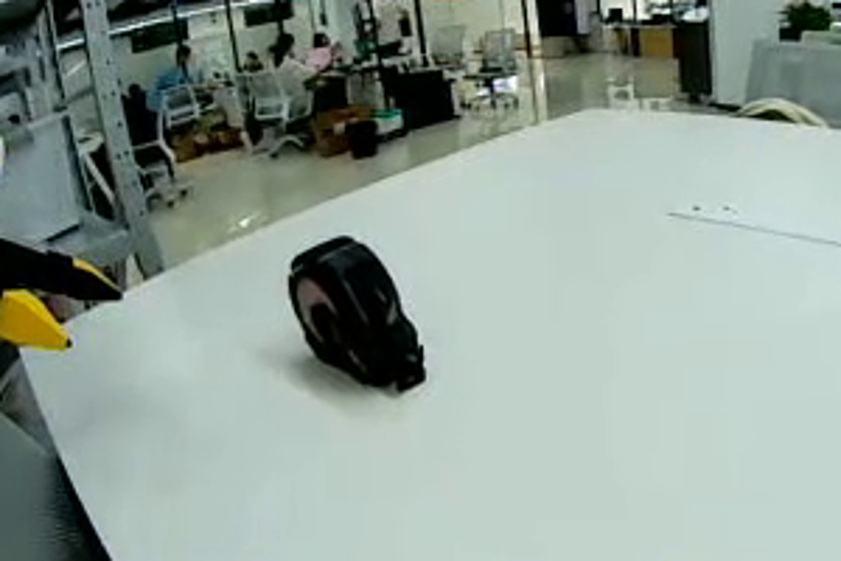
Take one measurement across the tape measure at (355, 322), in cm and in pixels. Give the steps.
Physical span ≈ 10.2 cm
Endpoints: (318, 244), (386, 389)
Apparent span = √((386 − 318)² + (389 − 244)²) = 160 px
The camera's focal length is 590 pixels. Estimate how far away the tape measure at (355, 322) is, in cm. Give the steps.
Depth = focal length × physical span / apparent span = 590 × 10.2 / 160 = 37.6 cm
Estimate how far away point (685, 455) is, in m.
0.28
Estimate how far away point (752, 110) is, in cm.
109.0
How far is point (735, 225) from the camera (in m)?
0.55
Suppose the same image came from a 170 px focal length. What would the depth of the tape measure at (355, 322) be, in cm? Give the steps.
Depth = focal length × physical span / apparent span = 170 × 10.2 / 160 = 10.8 cm
